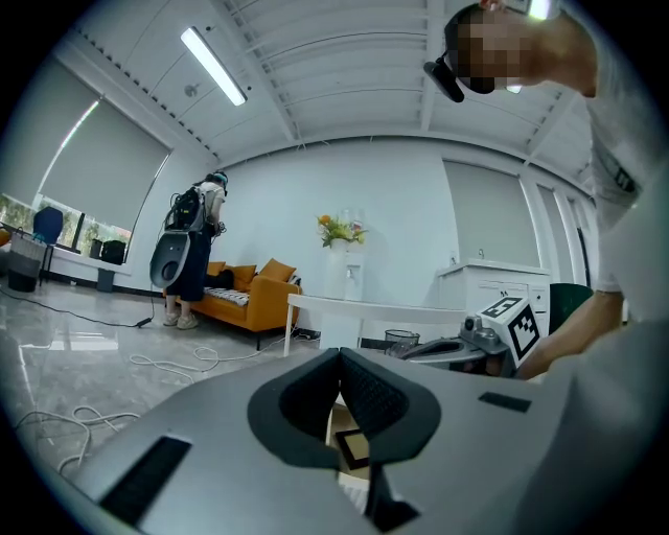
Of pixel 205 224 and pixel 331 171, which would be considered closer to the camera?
pixel 205 224

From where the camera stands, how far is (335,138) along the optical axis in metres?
1.937

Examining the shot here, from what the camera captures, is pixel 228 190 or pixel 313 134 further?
pixel 228 190

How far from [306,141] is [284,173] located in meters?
0.622

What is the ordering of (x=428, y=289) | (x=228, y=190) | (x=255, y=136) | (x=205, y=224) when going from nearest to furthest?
(x=205, y=224) < (x=428, y=289) < (x=255, y=136) < (x=228, y=190)

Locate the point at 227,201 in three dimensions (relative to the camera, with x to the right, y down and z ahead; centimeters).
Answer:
(-195.3, -120.6, 231.5)

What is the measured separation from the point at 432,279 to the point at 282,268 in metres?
1.551

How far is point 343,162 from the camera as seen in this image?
6.328ft

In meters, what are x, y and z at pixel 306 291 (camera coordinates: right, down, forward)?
(-0.344, 0.232, 1.678)

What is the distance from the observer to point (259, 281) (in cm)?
104.9

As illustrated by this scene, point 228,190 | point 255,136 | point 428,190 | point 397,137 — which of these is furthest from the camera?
point 228,190

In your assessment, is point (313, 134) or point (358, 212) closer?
point (358, 212)

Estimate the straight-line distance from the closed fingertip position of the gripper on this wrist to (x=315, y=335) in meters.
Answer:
1.606

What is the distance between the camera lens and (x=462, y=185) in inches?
65.05

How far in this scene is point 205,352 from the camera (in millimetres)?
742

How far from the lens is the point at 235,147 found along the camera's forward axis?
2258 millimetres

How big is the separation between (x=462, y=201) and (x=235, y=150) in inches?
154.49

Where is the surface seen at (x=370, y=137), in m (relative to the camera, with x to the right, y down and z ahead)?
(0.476, -1.983, 1.936)

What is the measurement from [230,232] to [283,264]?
1248mm

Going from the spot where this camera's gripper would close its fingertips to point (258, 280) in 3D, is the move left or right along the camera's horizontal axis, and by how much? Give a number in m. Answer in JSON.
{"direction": "left", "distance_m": 0.574}

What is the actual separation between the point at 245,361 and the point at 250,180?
8.928 feet

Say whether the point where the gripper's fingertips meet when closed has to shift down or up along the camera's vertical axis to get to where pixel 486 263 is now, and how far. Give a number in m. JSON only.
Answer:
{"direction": "up", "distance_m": 0.095}

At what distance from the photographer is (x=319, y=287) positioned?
65.14 inches

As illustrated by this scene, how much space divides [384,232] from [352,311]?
147.9 cm

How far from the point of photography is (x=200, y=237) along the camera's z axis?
3.354ft

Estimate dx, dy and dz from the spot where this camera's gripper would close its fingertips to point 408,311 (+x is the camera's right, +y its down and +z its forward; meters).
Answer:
(0.122, 0.026, 0.168)

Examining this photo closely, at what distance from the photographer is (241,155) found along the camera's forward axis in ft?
7.646
